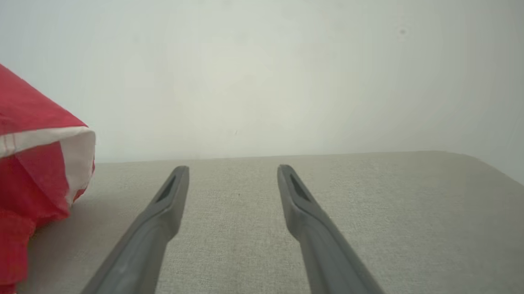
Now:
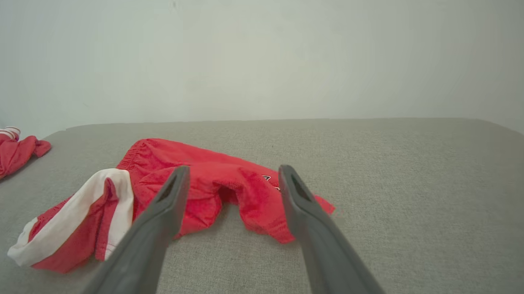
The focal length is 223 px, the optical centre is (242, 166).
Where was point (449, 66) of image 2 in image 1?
[414, 100]
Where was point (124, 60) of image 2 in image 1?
[84, 96]
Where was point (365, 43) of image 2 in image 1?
[331, 79]
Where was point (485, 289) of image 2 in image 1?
out of view
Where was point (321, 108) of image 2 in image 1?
[292, 143]
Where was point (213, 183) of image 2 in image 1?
hidden
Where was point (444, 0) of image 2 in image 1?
[404, 37]
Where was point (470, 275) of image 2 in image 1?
out of view
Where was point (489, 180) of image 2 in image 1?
[470, 230]
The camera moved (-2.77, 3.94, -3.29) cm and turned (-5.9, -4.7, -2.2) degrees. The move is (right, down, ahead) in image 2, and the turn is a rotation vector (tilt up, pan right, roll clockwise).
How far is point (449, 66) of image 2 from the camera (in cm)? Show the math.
Same point in image 1: (414, 100)
Lens distortion: too large to triangulate
Depth ≈ 44.9 cm
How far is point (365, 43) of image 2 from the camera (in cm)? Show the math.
Same point in image 1: (331, 79)
Lens distortion: small
Without the rotation = (331, 79) rotated by (5.9, 4.7, 2.2) degrees = (362, 51)
Parallax in y = 51 − 43 = 8 px, too small to triangulate
Depth ≈ 46.4 cm
